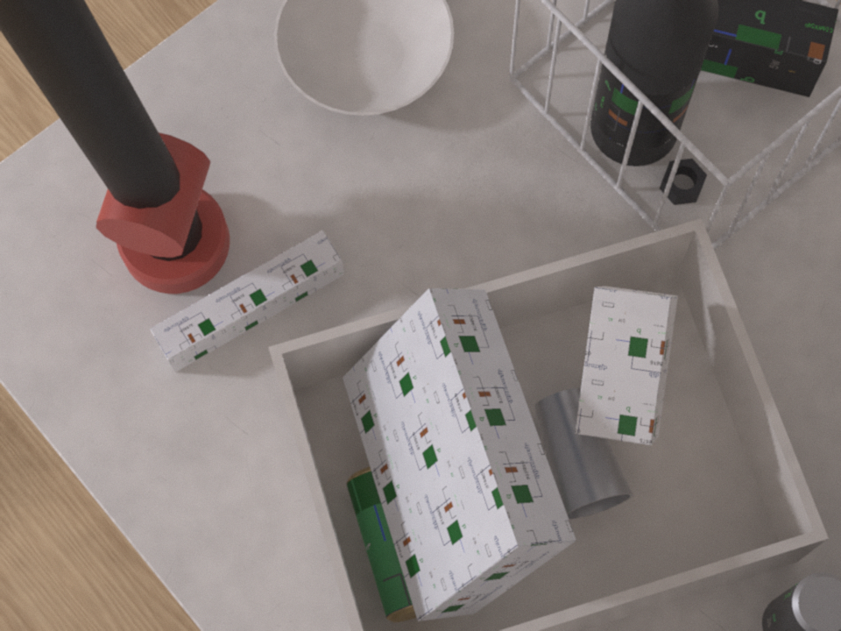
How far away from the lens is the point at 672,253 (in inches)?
55.69

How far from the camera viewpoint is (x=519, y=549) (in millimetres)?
1204

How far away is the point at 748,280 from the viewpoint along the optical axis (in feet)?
4.866

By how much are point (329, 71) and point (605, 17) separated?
0.287 metres

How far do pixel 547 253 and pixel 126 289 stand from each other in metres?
0.408

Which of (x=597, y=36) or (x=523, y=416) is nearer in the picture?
(x=523, y=416)

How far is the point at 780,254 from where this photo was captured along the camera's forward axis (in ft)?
4.893

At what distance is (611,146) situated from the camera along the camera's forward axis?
4.927 feet

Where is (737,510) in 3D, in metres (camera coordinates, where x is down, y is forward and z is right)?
(0.178, 1.410, 0.289)

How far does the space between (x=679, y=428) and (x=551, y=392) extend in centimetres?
12.3

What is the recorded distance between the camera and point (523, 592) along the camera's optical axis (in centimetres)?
138.9

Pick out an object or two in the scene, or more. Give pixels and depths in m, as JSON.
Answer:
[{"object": "cup", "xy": [579, 459], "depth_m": 1.362}, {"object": "box", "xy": [625, 365], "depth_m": 1.293}]

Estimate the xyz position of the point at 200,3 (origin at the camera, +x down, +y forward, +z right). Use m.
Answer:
(-0.514, 2.553, -0.364)

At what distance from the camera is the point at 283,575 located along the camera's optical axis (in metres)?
1.400

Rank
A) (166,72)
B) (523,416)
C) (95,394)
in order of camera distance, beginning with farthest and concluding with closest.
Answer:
(166,72) > (95,394) > (523,416)

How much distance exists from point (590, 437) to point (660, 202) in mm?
273

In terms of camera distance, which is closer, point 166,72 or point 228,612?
point 228,612

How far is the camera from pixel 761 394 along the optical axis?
1.323 meters
